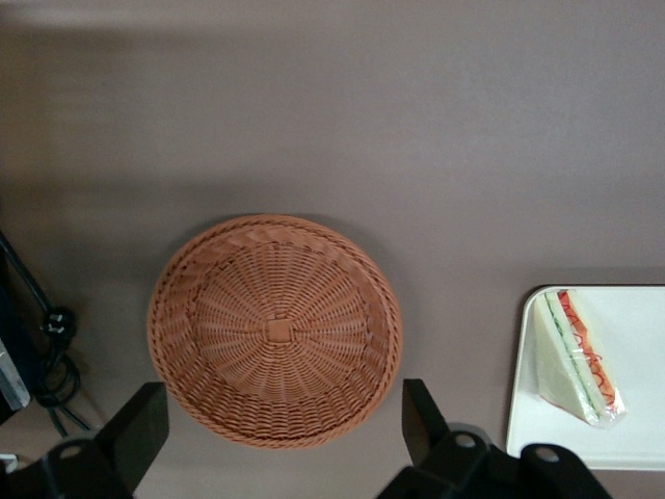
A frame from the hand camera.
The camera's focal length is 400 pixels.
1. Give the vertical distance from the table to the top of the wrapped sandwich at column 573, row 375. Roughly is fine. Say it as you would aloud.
nine centimetres
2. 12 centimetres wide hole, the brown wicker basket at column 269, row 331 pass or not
nope
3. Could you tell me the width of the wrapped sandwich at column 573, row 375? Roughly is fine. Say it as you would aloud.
eight centimetres
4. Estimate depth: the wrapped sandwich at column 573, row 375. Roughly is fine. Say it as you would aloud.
forty-five centimetres
